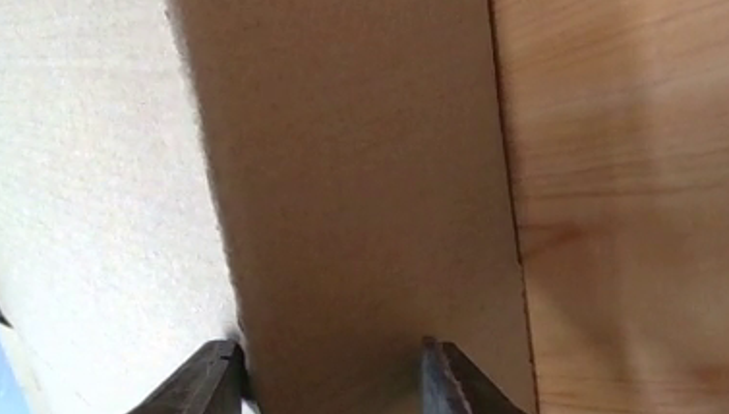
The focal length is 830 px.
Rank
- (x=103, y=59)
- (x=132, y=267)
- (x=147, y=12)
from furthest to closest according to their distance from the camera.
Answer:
(x=132, y=267), (x=103, y=59), (x=147, y=12)

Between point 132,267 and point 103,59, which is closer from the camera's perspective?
point 103,59

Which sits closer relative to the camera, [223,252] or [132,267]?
[223,252]

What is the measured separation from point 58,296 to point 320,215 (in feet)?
0.414

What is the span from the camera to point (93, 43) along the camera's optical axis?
0.139 m

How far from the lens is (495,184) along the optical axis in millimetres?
149

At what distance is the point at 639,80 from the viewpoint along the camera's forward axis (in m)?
0.122

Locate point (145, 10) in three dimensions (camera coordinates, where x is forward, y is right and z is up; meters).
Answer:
(0.117, -0.031, 0.027)

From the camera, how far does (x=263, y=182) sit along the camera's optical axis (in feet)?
0.399

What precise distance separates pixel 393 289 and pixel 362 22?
43 millimetres

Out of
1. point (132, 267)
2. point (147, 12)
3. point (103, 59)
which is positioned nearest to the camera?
point (147, 12)

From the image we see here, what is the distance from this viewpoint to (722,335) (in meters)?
0.121

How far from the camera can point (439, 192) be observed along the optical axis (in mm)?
141

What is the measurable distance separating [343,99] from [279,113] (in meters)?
0.011

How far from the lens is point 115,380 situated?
20.6 cm

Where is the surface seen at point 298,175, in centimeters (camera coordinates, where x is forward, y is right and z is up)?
(12.5, -1.0, 0.5)

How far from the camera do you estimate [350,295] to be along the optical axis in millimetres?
134

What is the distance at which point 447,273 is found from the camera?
14.5cm

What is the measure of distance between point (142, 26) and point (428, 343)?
0.066 meters

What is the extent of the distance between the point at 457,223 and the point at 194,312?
4.8 centimetres

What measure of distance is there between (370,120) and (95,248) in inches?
3.13

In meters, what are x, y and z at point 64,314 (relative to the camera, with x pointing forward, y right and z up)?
(0.226, -0.084, -0.030)

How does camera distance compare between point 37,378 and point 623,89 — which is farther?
point 37,378
